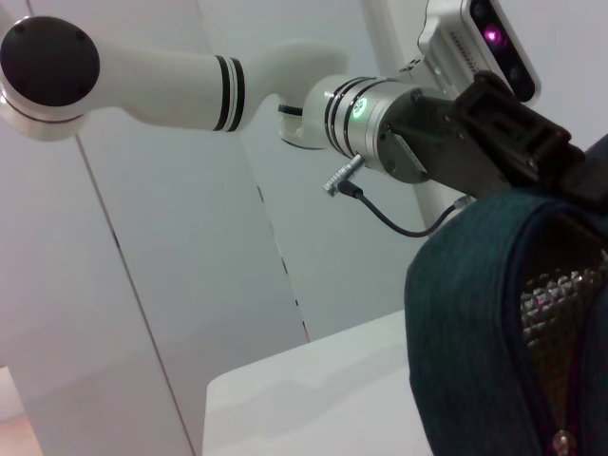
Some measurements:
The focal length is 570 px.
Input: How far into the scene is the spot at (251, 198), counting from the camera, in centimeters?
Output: Roughly 121 centimeters from the viewpoint.
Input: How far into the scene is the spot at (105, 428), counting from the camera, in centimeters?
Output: Roughly 140 centimeters from the viewpoint.
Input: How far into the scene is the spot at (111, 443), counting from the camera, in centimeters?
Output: Roughly 140 centimeters from the viewpoint.
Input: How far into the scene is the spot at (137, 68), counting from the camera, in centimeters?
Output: Roughly 40 centimeters from the viewpoint.
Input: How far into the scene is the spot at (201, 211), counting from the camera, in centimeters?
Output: Roughly 122 centimeters from the viewpoint.
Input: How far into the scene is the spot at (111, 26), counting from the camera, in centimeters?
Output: Roughly 115 centimeters from the viewpoint.
